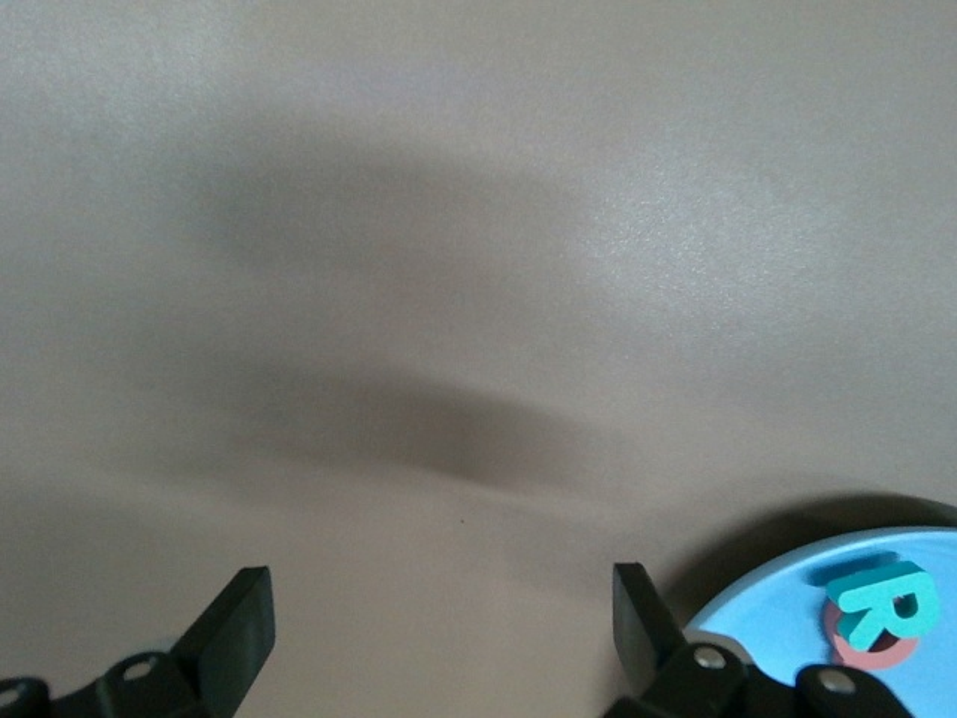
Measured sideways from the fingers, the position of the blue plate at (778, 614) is 125 mm to the right.
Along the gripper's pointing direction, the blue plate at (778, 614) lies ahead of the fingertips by 50 mm.
